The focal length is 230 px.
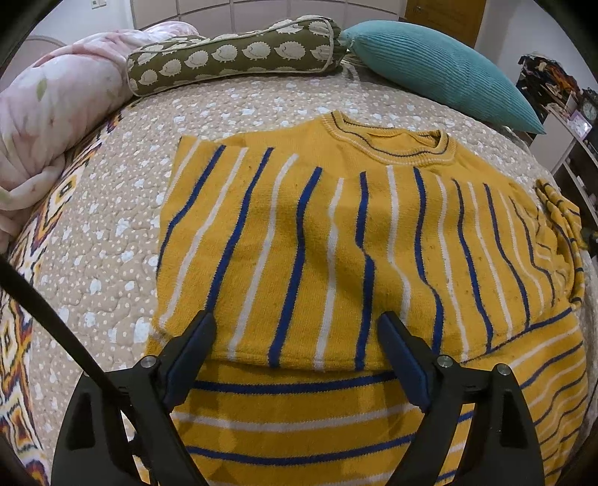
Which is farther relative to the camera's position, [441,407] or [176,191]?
[176,191]

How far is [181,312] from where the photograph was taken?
4.23 inches

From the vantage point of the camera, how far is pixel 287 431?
88 millimetres

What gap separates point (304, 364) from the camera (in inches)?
3.96

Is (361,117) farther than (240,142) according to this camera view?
Yes

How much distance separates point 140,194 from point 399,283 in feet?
0.725

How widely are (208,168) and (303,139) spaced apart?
0.295 ft

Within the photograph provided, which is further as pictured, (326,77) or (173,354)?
(326,77)

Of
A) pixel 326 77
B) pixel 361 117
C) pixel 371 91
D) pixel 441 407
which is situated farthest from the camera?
pixel 326 77

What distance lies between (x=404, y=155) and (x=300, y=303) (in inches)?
6.47

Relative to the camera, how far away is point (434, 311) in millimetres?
105

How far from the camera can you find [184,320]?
105 millimetres

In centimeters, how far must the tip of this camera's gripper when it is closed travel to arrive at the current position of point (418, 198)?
10.5

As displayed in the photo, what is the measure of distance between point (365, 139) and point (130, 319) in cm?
24.2

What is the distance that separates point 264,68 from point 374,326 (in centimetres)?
39.1

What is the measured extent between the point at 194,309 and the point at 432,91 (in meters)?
0.435

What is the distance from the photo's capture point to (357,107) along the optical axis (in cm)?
25.4

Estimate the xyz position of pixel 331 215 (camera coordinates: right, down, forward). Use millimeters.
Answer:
(20, -21, 131)

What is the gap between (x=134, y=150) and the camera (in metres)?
0.214

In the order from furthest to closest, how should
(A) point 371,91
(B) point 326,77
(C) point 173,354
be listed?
(B) point 326,77, (A) point 371,91, (C) point 173,354

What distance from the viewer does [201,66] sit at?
26.7 centimetres

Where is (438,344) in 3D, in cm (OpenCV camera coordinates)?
(7.6, 5.0, 9.9)

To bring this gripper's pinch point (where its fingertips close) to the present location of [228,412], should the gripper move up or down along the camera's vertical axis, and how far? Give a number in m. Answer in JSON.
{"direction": "down", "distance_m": 0.047}

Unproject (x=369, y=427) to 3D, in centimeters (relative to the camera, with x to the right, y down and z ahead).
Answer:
(3.7, 9.1, 8.8)

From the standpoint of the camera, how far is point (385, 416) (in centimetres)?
9.1

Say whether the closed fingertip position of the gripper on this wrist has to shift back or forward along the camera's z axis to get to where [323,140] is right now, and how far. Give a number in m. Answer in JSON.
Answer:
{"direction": "forward", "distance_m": 0.061}

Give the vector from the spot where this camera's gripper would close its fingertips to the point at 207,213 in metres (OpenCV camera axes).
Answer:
(-0.057, -0.059, 0.009)
